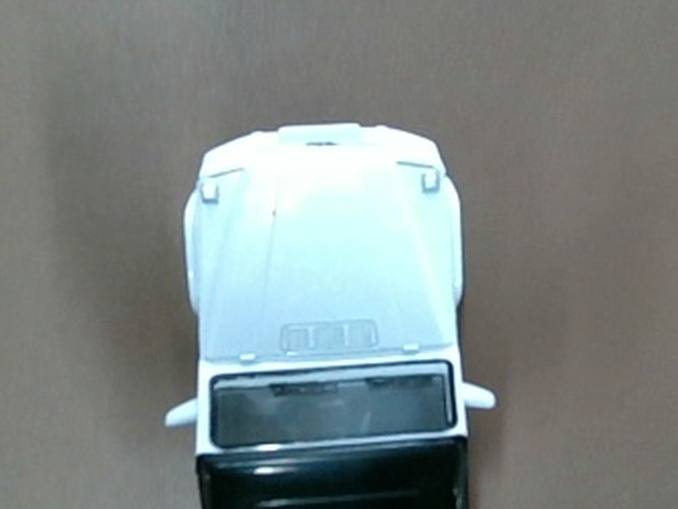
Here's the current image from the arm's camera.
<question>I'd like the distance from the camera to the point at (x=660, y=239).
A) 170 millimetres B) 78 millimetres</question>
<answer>A)</answer>
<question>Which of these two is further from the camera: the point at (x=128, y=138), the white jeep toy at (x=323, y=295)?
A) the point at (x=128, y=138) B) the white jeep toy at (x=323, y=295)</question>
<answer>A)</answer>
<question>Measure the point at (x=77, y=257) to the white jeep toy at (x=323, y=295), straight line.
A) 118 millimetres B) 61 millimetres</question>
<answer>B)</answer>
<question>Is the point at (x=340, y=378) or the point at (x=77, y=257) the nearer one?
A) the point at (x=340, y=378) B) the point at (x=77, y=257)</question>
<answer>A)</answer>
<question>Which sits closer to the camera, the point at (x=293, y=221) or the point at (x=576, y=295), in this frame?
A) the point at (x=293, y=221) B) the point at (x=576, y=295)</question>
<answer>A)</answer>
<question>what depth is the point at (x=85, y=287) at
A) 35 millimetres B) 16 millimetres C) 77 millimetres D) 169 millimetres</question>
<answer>D)</answer>
